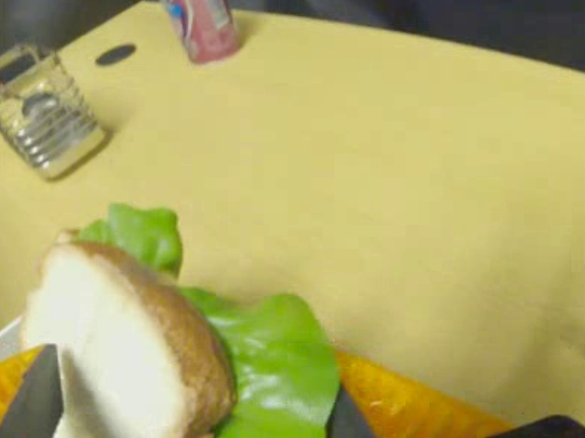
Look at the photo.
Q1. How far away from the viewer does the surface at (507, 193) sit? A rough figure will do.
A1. About 0.29m.

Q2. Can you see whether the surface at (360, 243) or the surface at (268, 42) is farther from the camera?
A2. The surface at (268, 42) sits farther back.

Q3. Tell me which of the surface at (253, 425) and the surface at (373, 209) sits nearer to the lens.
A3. That would be the surface at (253, 425).

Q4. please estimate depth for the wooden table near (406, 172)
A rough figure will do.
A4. Close to 0.32m.

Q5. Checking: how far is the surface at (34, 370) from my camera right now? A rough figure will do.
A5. Around 0.11m.

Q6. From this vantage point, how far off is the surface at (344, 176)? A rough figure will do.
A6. Roughly 0.33m from the viewpoint.

